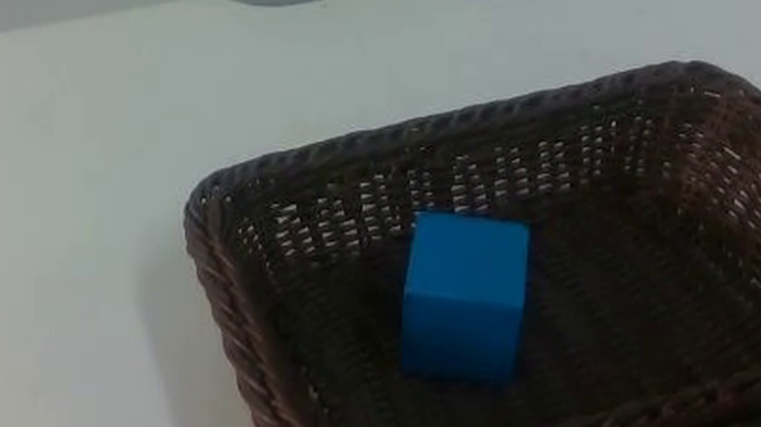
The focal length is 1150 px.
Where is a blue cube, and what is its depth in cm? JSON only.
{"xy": [465, 295], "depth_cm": 47.2}
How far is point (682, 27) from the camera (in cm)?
72.1
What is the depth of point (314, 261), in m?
0.553
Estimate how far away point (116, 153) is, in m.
0.642
